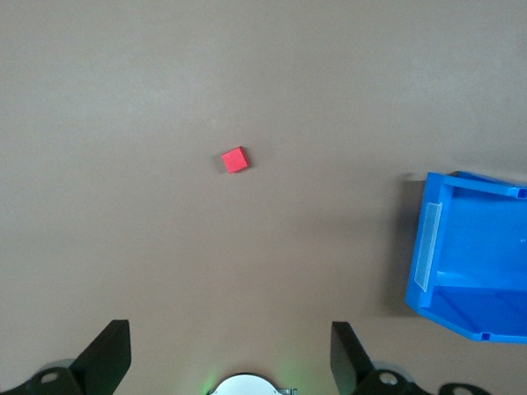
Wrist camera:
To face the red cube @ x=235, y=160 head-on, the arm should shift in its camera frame up.
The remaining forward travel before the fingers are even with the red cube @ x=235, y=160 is 16.7 inches.
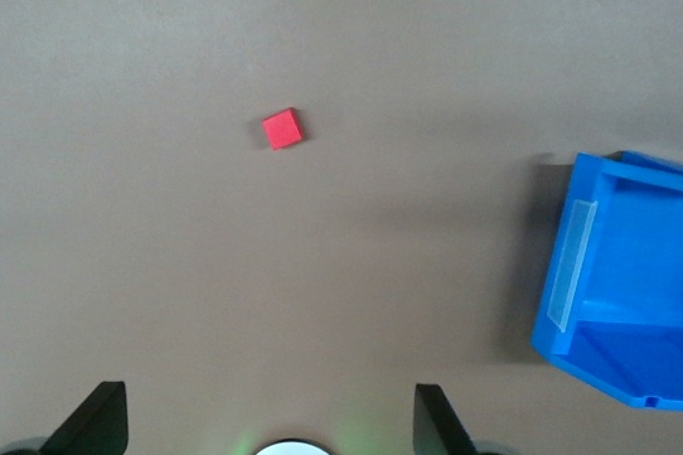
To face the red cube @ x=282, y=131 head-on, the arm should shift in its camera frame up.
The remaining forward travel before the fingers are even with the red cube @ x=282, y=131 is 15.1 inches.
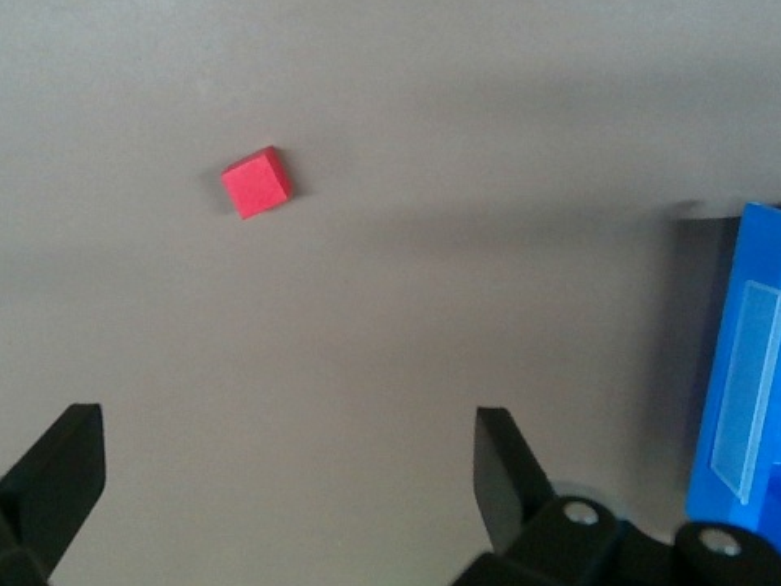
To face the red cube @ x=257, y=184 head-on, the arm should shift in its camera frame up.
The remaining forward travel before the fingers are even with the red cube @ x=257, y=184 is 10.3 inches.
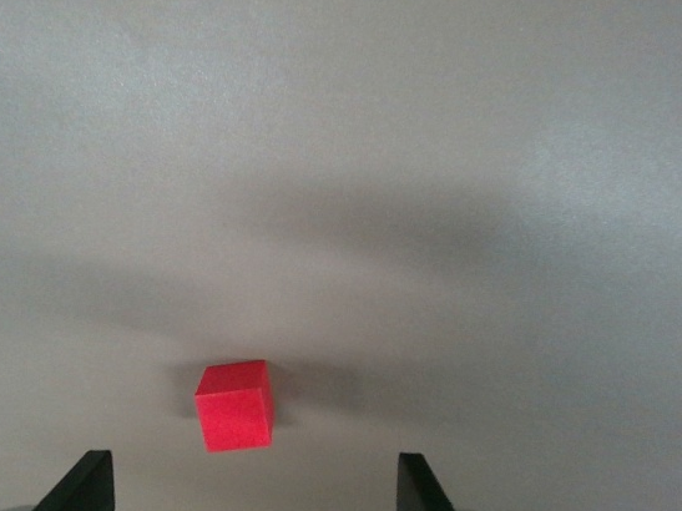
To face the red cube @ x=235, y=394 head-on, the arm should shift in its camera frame up.
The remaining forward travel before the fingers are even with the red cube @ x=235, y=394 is 2.8 inches.
